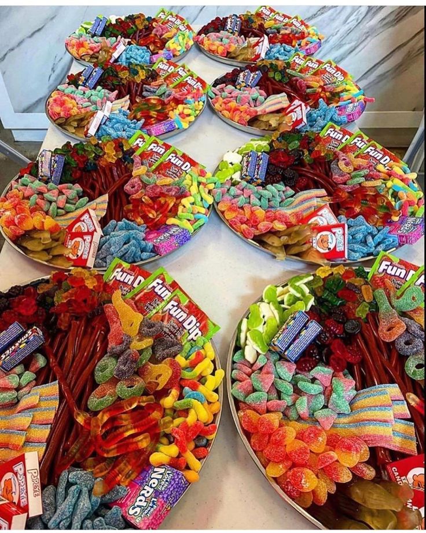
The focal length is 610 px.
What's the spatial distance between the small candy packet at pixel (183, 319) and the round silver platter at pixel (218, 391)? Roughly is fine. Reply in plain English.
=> That's roughly 131 millimeters.
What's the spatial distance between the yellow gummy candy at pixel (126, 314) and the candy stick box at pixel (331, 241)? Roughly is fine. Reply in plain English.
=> That's roughly 403 millimeters.
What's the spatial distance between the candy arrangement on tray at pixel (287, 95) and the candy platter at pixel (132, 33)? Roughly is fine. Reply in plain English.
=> That's roughly 523 millimeters.
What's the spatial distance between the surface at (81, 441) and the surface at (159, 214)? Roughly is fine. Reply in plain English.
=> That's roughly 466 millimeters.
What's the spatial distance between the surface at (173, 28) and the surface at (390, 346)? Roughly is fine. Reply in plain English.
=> That's roughly 1192 millimeters.
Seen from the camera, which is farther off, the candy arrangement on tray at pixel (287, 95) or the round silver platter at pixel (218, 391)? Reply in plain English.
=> The candy arrangement on tray, by depth.
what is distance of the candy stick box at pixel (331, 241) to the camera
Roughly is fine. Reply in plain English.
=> The depth is 1121 millimeters.
